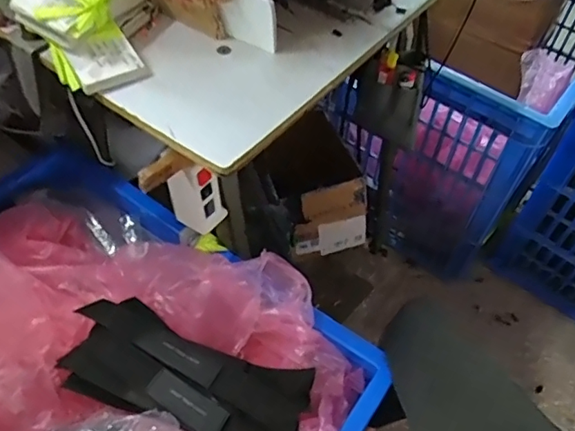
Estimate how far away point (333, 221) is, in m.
0.982
